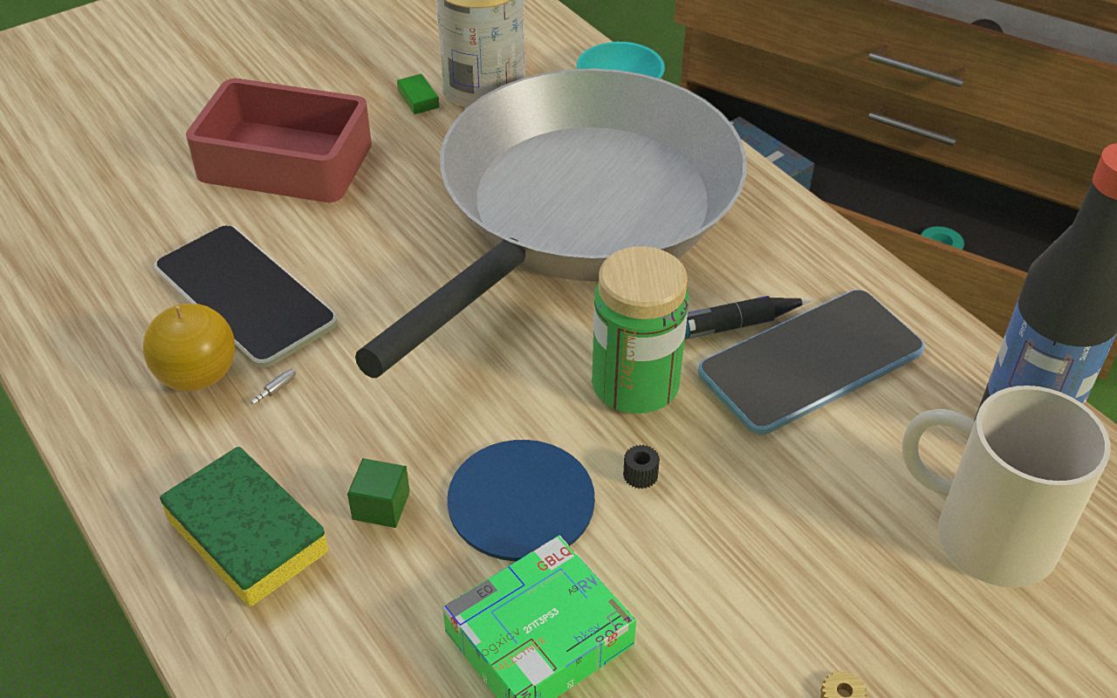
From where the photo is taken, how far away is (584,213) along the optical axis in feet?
3.329

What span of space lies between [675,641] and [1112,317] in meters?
0.318

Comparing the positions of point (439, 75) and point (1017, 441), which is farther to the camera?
point (439, 75)

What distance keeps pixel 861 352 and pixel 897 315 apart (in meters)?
0.058

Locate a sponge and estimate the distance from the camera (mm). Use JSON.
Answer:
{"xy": [244, 525], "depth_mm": 777}

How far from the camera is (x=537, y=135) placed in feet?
3.560

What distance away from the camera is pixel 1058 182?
177.3 cm

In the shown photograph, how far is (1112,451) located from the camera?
2.796 feet

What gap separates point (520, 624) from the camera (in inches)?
28.56

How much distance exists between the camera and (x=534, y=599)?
0.737 meters

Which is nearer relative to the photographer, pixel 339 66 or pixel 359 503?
pixel 359 503

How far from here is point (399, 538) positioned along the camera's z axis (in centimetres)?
80.1

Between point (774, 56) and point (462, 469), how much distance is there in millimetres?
1229

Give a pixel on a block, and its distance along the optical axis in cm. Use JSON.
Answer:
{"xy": [379, 492], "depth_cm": 78.9}

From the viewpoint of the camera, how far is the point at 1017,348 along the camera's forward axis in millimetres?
789

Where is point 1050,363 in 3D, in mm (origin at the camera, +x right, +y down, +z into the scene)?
(298, 9, 774)

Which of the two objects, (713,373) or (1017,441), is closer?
(1017,441)

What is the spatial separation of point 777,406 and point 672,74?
58.79 inches

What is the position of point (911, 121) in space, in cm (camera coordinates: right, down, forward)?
(50.7, -32.7, 183.4)
